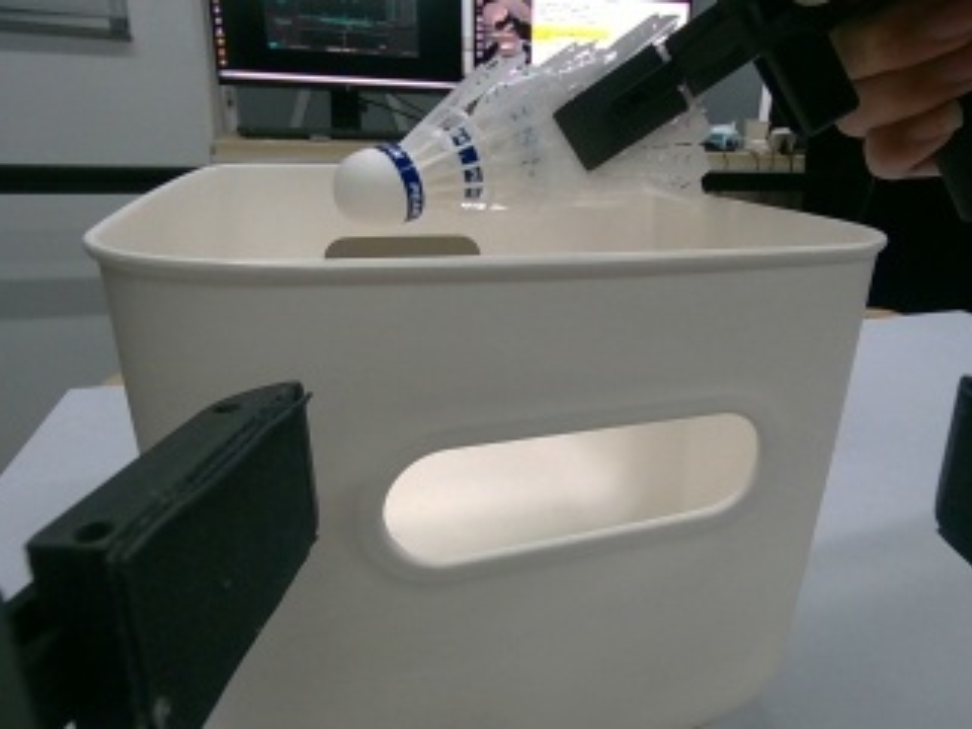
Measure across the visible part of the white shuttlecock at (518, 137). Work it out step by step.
Physical size: about 5.1 cm
Endpoints: (510, 58), (525, 203)
Size in the image = sqrt((525 - 510)^2 + (203 - 58)^2) = 146 px
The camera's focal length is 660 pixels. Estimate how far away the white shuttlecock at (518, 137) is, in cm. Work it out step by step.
Depth = focal length * physical size / size in the image = 660 * 5.1 / 146 = 23.1 cm
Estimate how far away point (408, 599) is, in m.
0.14
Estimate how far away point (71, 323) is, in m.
1.24
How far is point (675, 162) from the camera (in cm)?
23.8
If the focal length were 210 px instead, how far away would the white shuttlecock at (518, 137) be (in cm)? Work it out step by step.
Depth = focal length * physical size / size in the image = 210 * 5.1 / 146 = 7.3 cm
